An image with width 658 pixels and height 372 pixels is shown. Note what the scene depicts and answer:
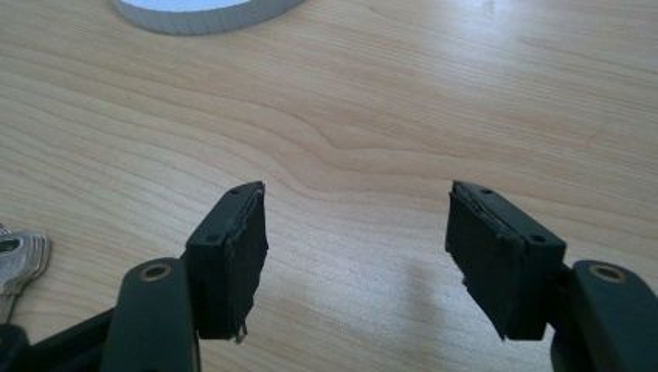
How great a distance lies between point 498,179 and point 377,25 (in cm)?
11.9

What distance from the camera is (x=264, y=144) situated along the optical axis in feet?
0.541

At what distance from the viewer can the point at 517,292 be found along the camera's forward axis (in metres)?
0.069

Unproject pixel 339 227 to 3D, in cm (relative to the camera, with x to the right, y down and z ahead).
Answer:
(0.5, 1.7, 14.2)

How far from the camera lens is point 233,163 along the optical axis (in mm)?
161

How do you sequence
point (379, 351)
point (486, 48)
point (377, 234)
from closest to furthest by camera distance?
point (379, 351), point (377, 234), point (486, 48)

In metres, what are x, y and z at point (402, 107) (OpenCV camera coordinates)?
(0.038, -0.040, 0.172)

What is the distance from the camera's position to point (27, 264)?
133 mm

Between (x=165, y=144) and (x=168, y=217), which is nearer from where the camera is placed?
(x=168, y=217)

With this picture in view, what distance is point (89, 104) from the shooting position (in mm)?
186

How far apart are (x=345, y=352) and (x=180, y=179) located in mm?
105

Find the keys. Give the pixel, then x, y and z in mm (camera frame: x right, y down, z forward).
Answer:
(19, 259), at (-122, 29, 132)

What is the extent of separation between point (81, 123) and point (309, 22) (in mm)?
143

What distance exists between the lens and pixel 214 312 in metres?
0.070

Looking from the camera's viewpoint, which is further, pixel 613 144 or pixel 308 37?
pixel 308 37

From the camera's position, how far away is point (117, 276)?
0.448ft

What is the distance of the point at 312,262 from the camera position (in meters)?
0.135

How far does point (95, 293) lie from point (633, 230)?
0.218m
